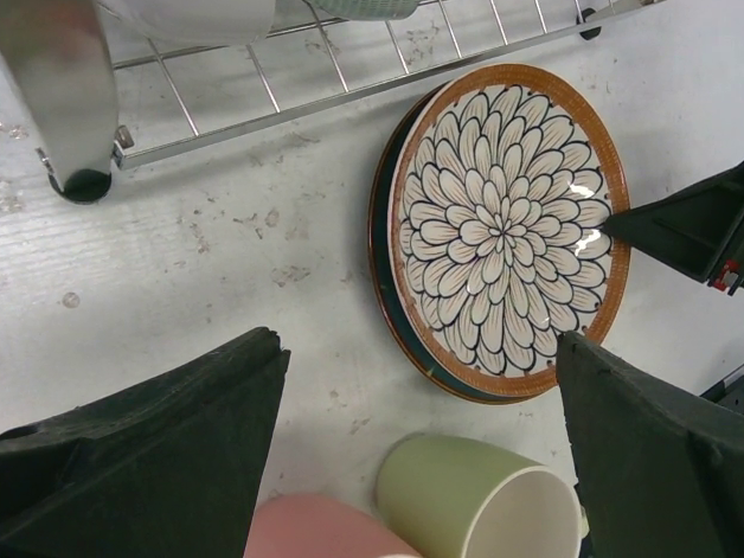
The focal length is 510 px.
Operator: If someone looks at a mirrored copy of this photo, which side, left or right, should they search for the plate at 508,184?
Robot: left
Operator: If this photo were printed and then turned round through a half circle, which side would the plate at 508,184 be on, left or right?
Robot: left
